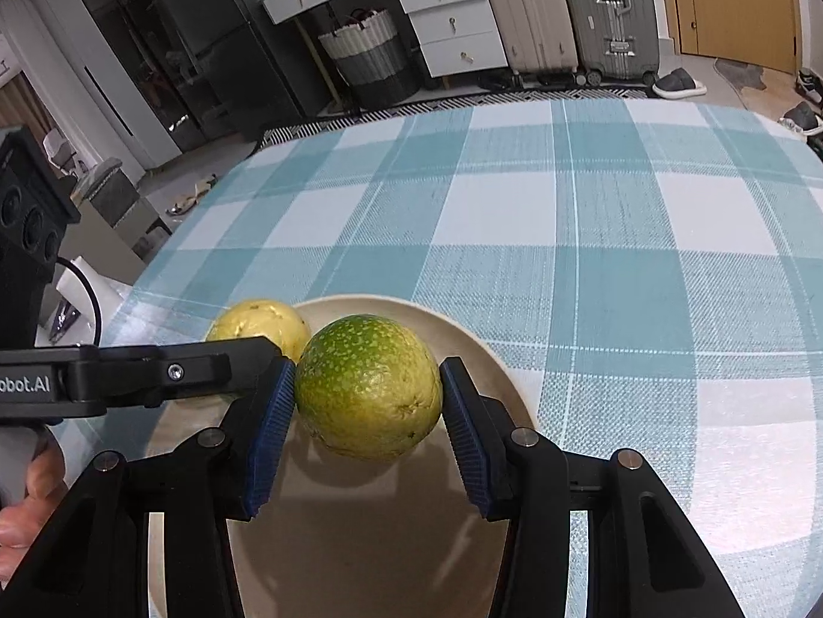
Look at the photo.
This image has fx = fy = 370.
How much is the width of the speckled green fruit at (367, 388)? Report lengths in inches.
1.8 in.
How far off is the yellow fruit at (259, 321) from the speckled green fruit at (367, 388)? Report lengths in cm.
6.2 cm.
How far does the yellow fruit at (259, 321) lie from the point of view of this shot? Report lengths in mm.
143 mm.
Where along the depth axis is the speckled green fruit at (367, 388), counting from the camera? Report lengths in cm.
10.0 cm.
